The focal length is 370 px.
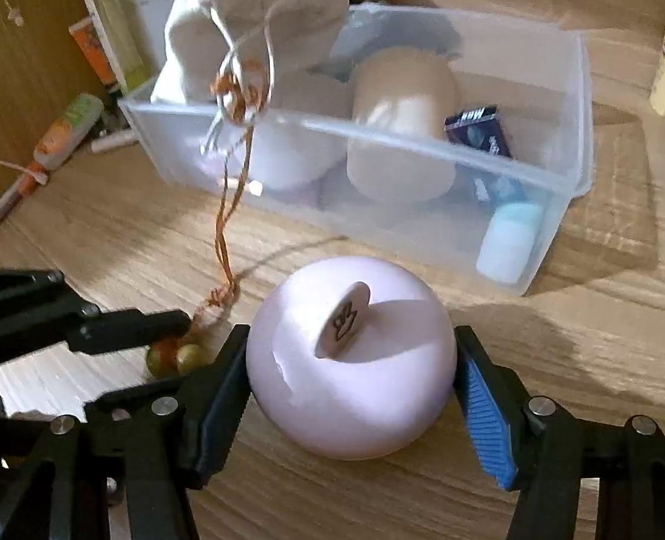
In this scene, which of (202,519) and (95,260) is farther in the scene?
(95,260)

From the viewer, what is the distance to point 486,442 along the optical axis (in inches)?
2.98

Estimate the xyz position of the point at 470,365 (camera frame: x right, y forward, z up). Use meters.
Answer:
(0.037, 0.094, -0.027)

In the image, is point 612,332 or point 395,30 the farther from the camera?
point 395,30

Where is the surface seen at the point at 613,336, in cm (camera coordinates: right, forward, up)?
(12.7, 13.1, -3.3)

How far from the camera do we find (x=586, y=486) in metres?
0.100

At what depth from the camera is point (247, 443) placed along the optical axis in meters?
0.141

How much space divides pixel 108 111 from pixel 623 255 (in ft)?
1.710

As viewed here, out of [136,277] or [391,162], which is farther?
[136,277]

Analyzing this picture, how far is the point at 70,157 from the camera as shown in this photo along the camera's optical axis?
0.348m

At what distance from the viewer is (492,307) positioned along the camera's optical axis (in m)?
0.155

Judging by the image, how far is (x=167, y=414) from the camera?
0.075 metres

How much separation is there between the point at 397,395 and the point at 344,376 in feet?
0.046

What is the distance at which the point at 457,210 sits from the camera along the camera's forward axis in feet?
0.434

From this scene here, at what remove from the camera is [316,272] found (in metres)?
0.108

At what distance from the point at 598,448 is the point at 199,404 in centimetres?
9.2

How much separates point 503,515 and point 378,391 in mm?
83

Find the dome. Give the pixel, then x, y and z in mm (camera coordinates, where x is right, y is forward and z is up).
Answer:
(349, 359), at (4, 87, -21)
